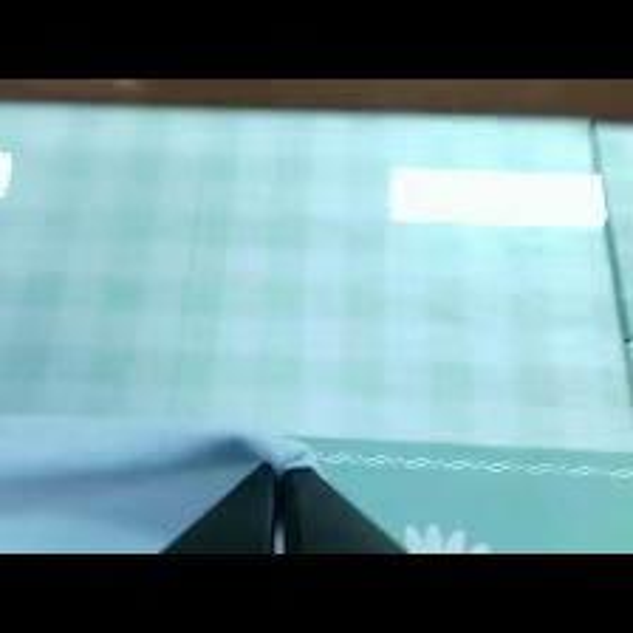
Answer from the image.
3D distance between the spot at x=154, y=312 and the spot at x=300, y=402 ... 7.0 inches
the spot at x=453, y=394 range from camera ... 24.2 inches
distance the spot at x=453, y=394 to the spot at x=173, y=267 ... 12.2 inches
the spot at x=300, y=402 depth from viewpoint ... 24.1 inches
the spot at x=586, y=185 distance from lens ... 27.3 inches
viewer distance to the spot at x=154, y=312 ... 25.9 inches
